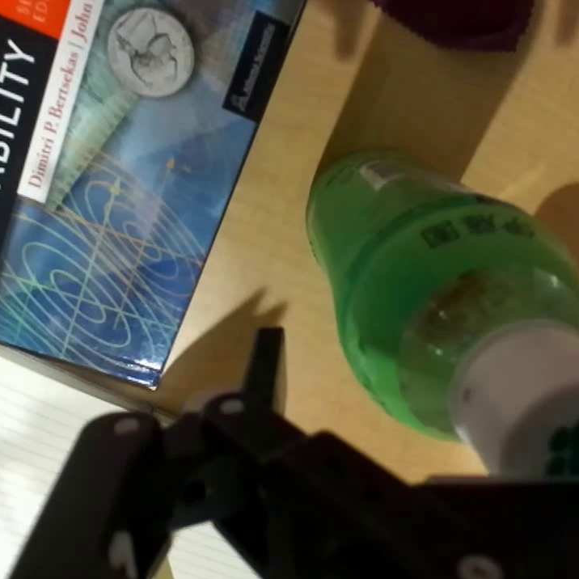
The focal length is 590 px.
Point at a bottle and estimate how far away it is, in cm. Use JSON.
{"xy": [461, 302], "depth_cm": 12.8}
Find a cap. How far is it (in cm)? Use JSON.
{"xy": [555, 419], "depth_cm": 9.9}
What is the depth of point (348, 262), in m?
0.16
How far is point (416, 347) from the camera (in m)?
0.13
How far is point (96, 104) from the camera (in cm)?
23.6
